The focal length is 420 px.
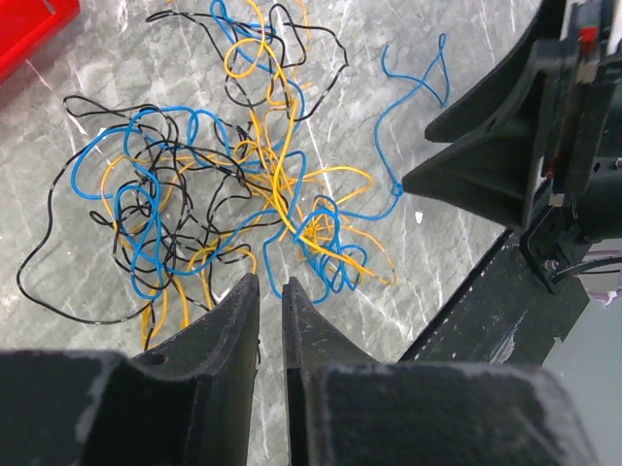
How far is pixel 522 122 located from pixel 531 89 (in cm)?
2.0

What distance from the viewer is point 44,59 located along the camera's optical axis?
22.9cm

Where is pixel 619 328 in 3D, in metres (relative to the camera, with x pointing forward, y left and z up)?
(0.477, -0.341, -0.106)

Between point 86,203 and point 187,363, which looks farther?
point 86,203

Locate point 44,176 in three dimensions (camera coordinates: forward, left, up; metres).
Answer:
(0.224, 0.148, 0.032)

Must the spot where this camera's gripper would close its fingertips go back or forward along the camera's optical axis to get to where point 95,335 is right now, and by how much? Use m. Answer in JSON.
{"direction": "forward", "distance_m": 0.080}

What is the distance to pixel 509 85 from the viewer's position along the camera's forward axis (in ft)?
0.882

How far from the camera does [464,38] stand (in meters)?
0.403

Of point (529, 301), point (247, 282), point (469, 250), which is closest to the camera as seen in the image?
point (247, 282)

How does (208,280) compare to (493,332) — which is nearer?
(208,280)

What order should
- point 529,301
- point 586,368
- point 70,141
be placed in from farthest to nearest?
point 586,368
point 529,301
point 70,141

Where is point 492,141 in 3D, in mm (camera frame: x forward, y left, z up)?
(227, -96, 49)

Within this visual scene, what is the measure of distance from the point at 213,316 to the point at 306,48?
268 mm

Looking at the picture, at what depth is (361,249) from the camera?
0.323 meters

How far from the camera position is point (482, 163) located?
0.790ft

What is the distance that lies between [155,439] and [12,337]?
219 millimetres

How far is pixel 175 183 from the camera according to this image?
0.847ft

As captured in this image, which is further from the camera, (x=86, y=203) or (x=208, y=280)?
(x=208, y=280)

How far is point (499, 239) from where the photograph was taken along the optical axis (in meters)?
0.411

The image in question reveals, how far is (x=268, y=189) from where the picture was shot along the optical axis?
28.7cm

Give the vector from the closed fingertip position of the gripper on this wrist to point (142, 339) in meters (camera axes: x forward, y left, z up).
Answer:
(0.090, 0.084, -0.044)

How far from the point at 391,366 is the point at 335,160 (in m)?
0.292

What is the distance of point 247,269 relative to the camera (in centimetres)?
27.8

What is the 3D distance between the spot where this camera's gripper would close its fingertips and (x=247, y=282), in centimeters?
1.7

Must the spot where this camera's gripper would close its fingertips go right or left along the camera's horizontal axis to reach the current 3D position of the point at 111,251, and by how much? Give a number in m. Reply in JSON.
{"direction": "left", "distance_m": 0.102}

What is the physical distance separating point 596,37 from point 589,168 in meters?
0.063

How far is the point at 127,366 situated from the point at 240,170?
0.816 feet
